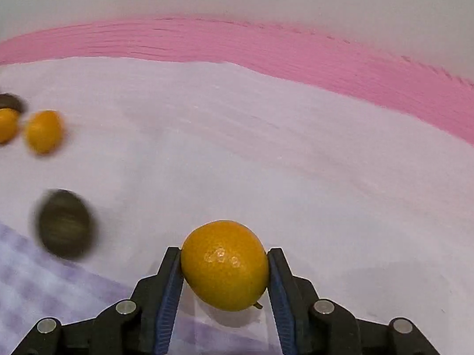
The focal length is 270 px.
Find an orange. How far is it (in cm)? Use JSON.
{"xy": [225, 261], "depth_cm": 9.9}
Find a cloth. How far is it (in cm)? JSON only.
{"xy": [419, 213], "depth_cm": 17.4}
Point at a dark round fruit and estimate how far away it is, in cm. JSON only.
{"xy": [65, 224], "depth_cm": 14.1}
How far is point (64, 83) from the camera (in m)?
0.282
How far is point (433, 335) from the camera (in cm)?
11.8
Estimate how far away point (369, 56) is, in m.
0.314
